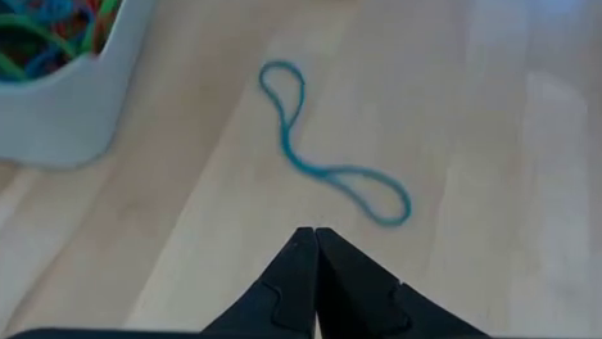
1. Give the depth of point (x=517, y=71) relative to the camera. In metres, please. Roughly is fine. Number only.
0.33
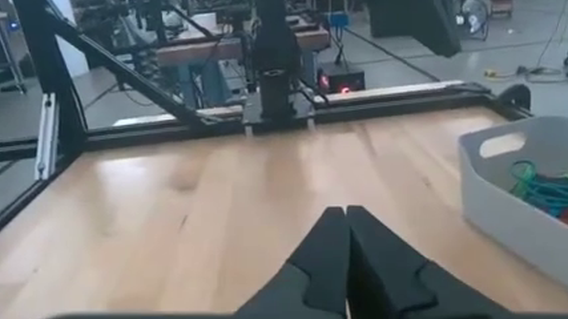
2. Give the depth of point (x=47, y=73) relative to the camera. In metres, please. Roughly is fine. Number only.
0.71
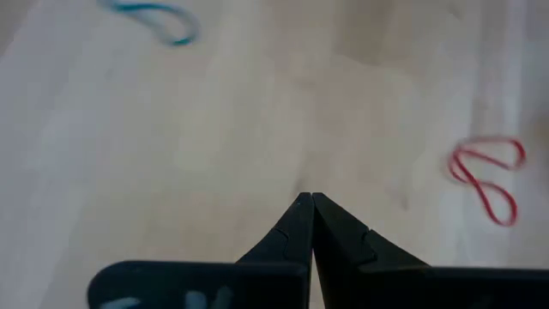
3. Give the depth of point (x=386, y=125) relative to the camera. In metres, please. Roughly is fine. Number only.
0.24
